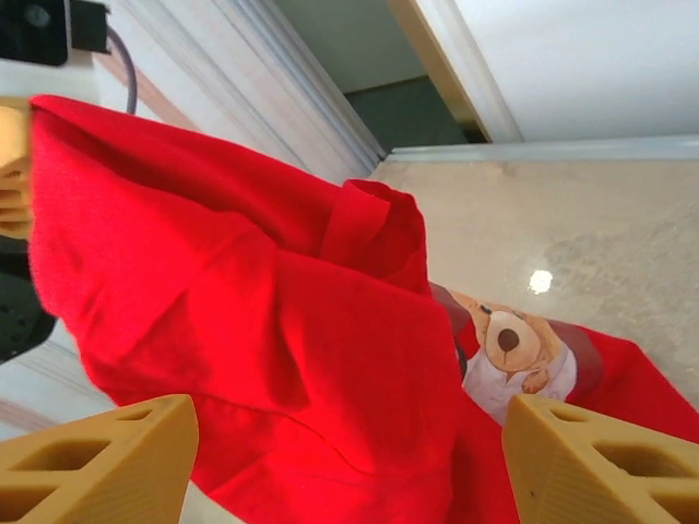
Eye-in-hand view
### distance camera the spot at pixel (643, 131)
In cm, please.
57.9 centimeters

### Tell me how far into the scene the spot at pixel (25, 170) sits, measured from the camera. In cm, please.
13.9 centimeters

### Can you estimate how far the spot at pixel (643, 131) is from the spot at pixel (451, 203)? In cm, please.
27.1 centimeters

### is the spot at pixel (335, 277) further away than 29 centimeters from cam
(Y/N)
N

### Is the spot at pixel (350, 462) or the spot at pixel (451, 203) the nearer one?
the spot at pixel (350, 462)

### Give the depth of the spot at pixel (659, 121) relative to the camera. In cm, please.
55.5 centimeters

### What's the z-distance of the spot at pixel (252, 209) from the camera? In cm, please.
16.0 centimeters

